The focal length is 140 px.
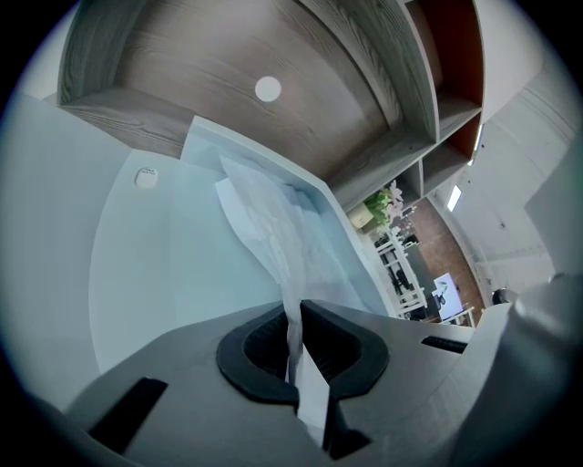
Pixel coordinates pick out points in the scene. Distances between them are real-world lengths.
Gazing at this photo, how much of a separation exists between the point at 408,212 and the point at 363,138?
254.4cm

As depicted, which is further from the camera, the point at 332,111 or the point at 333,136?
the point at 333,136

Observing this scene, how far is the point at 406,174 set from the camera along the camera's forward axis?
1.313ft

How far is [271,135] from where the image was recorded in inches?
10.78

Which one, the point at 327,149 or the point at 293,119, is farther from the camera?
the point at 327,149

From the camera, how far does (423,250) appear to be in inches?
129.88

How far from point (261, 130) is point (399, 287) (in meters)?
4.714

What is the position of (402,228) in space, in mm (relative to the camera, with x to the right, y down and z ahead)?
(1959, -69, 2165)

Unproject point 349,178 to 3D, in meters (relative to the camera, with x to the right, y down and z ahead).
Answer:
(0.160, -0.161, 0.379)

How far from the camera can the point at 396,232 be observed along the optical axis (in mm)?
2188

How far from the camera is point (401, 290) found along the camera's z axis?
10.605 feet

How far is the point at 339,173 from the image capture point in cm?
40.9

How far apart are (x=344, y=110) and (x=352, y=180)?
0.187 metres

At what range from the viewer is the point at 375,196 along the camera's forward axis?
15.03 inches

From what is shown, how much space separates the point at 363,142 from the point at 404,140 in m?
0.117

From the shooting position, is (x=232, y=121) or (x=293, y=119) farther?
(x=293, y=119)

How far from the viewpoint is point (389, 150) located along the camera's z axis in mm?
297

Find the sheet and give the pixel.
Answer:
(274,237)
